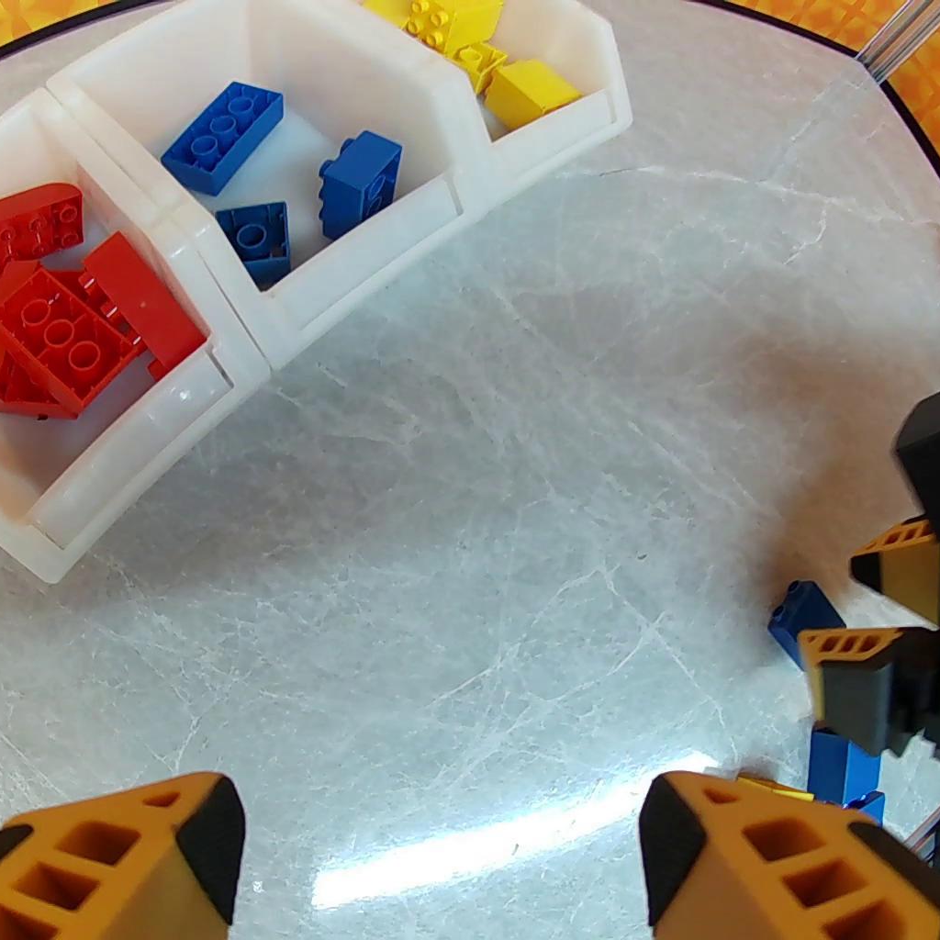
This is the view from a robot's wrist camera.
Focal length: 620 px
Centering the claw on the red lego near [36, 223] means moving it 16.8 centimeters to the left and 9.4 centimeters up.
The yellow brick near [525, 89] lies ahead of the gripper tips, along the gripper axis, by 27.3 centimeters.
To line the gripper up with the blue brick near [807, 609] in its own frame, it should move 19.9 centimeters to the right and 8.6 centimeters down.
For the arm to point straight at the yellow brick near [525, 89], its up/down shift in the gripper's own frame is 14.9 centimeters up.
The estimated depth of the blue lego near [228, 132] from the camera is 24.7 centimeters.
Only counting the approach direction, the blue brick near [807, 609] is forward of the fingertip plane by 13.3 centimeters.
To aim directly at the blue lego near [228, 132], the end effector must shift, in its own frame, up.
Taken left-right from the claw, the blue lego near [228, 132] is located 8.1 centimeters to the left.
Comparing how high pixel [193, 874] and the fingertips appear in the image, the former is lower.
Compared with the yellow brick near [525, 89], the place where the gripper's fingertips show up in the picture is lower.
